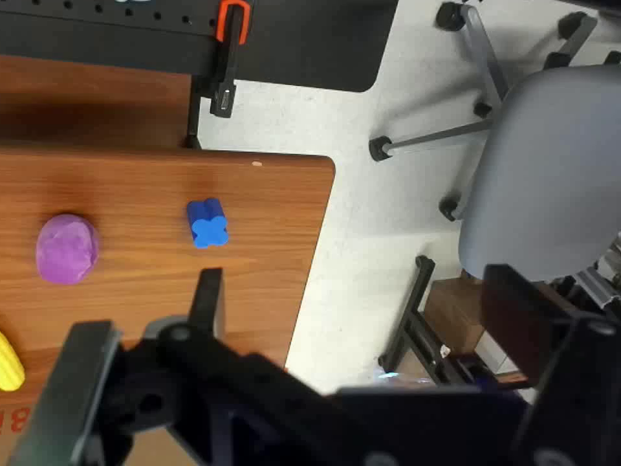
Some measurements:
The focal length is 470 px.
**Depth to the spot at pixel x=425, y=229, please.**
1.550 meters

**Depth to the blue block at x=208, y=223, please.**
0.461 meters

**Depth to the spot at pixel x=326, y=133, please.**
1.261 meters

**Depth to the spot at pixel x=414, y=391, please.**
0.099 meters

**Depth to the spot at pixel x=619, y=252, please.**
1.262 meters

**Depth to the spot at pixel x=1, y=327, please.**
0.496 meters

